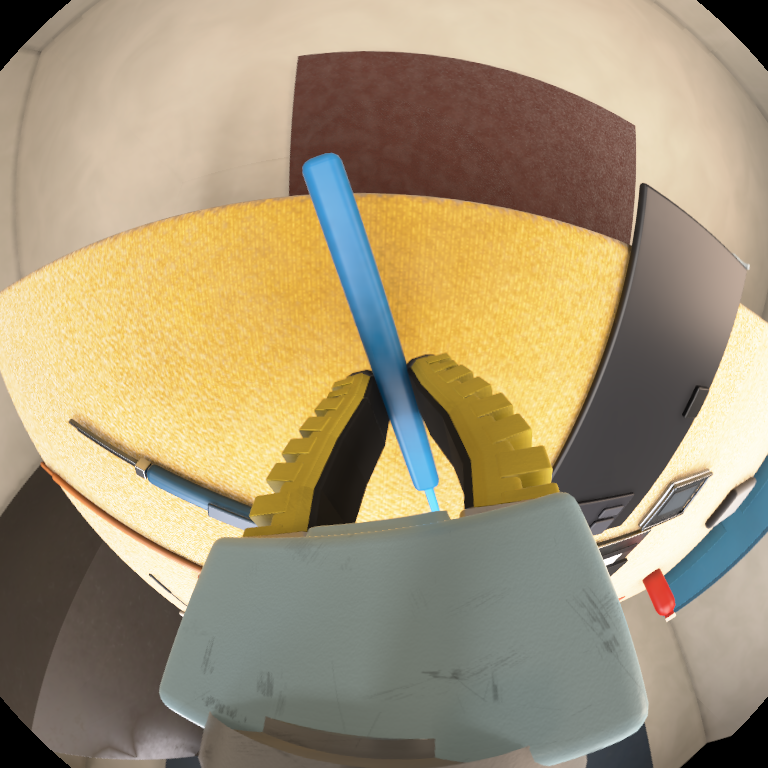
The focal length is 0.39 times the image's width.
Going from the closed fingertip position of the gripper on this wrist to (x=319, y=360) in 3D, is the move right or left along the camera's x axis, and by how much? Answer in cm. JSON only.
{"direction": "left", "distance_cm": 4.9}

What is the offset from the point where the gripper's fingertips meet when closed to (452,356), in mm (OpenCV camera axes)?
(38, -23, 52)

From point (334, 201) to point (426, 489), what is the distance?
15.5cm

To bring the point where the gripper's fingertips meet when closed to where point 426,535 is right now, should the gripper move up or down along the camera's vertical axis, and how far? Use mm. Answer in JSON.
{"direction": "down", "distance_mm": 21}

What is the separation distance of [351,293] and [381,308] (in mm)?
13

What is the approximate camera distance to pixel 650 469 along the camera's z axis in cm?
25.7

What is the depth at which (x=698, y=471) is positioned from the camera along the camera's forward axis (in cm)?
29.1

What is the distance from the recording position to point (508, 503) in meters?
0.055

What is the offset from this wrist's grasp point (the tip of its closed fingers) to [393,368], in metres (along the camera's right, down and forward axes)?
(-0.003, -0.011, -0.011)

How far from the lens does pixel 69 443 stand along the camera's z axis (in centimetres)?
24.4

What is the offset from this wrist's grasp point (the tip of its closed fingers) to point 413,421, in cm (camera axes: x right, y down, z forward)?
(0.7, 1.4, 0.3)

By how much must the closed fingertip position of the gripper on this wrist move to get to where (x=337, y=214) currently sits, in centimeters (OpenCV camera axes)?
(-2.4, -6.8, -4.2)

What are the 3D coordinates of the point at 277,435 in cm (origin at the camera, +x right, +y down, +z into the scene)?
(-8.4, 4.1, 22.4)

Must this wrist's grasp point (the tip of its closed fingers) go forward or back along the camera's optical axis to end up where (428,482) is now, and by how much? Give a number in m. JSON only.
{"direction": "forward", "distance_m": 0.024}

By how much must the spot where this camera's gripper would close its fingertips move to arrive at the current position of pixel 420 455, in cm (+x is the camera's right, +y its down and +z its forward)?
(1.2, 3.3, 1.4)

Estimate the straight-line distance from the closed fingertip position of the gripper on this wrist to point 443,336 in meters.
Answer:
0.065

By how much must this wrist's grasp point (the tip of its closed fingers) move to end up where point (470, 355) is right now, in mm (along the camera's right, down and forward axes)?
(50, -24, 52)

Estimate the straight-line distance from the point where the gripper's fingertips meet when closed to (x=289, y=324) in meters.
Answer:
0.088

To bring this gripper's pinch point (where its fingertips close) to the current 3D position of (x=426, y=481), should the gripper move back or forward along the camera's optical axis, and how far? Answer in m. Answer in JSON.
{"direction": "forward", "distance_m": 0.024}
